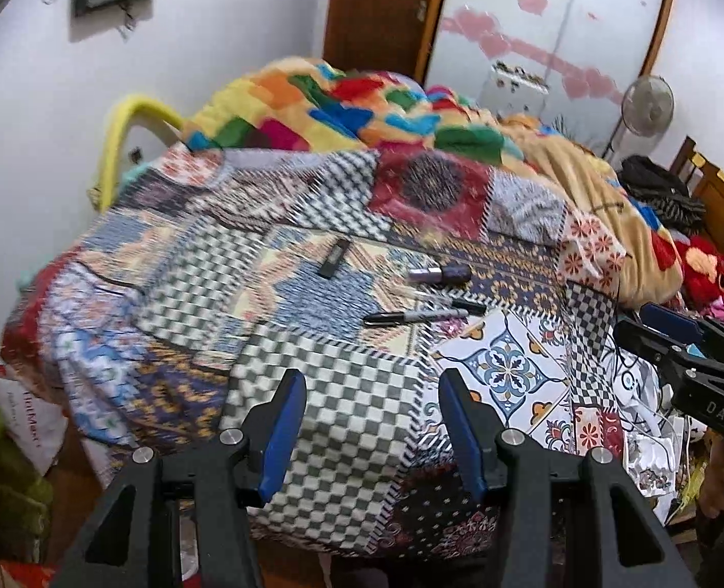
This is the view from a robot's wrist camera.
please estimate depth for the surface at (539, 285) I'd say 44 cm.
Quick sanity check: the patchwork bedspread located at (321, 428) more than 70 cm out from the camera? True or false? False
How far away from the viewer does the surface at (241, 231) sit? It's about 45 cm away.
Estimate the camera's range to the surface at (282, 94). It's roughly 64 cm from the lens.
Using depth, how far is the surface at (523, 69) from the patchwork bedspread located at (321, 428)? I get 206 cm.
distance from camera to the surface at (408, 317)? The surface at (408, 317) sits about 37 cm away.
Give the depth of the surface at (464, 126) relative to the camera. The surface at (464, 126) sits about 59 cm away.
